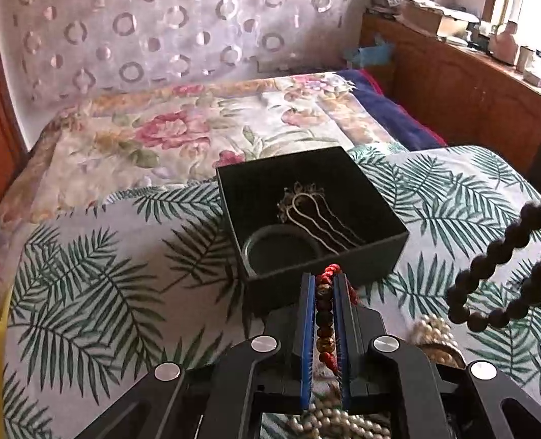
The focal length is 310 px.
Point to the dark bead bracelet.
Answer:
(502,266)

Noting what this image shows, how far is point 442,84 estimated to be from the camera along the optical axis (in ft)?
4.440

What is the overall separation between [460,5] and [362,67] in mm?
857

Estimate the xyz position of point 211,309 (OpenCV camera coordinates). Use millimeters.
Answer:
(-49, 72, 245)

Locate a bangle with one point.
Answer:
[282, 248]

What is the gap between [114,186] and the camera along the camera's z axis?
0.780 metres

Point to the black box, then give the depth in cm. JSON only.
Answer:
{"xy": [375, 260], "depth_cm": 22.9}

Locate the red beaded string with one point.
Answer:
(324, 317)

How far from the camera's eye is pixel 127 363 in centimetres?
20.8

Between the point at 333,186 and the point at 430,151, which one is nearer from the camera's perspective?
the point at 333,186

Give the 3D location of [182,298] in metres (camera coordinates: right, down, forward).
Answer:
(-0.075, 0.066, 0.251)

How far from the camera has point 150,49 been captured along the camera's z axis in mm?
1621

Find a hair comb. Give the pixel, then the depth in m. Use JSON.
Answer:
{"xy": [319, 215], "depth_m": 0.307}

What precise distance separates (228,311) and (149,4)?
1.896m

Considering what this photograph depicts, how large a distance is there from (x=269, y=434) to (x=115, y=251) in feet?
0.712

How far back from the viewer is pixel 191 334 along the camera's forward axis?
0.750ft

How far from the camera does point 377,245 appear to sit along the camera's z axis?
21.5 cm

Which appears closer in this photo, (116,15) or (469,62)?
(469,62)

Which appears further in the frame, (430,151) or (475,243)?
(430,151)

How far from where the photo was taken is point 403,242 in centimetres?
22.6

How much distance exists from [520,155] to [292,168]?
1299mm

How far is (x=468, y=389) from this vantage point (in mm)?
57
